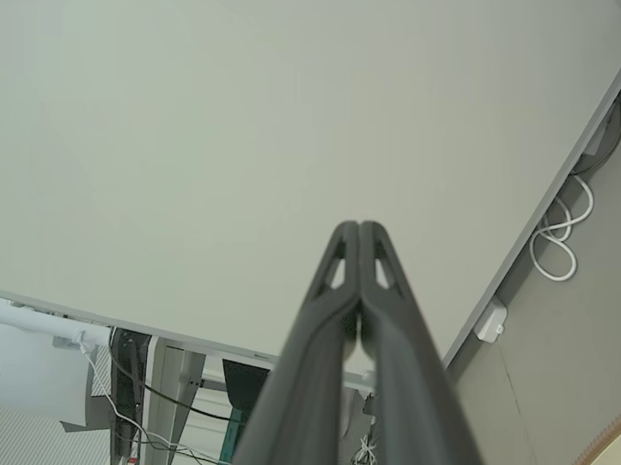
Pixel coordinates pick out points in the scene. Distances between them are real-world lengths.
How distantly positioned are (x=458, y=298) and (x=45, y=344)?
3.392ft

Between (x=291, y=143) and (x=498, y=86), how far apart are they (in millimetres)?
359

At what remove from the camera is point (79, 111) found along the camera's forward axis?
28.85 inches

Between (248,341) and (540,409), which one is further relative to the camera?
(248,341)

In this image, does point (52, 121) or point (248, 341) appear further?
point (248, 341)

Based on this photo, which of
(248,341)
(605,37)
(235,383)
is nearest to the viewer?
(605,37)

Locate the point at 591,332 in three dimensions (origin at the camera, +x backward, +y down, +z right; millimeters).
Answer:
(-648, 168, 463)

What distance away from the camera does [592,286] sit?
0.671 metres

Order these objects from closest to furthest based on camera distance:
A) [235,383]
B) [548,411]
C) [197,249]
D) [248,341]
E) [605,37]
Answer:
[605,37] → [548,411] → [197,249] → [248,341] → [235,383]

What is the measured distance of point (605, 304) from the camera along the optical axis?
0.631 metres

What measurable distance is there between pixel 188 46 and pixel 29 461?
2367 mm

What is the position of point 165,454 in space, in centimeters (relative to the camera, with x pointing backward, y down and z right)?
(-158.5, 78.8, -51.1)

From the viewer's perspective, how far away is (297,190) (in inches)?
30.83

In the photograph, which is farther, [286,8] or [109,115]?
[109,115]

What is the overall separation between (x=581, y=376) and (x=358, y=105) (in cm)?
58.1

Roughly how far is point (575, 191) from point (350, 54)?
515 mm

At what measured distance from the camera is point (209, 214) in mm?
827

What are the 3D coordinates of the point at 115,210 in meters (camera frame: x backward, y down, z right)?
(-0.839, -0.042, -0.364)

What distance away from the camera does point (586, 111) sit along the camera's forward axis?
2.134ft

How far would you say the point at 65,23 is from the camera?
656 millimetres

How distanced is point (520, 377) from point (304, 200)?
1.829 ft

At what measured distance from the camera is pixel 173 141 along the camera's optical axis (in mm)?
751

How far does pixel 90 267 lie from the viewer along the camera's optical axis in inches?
36.21
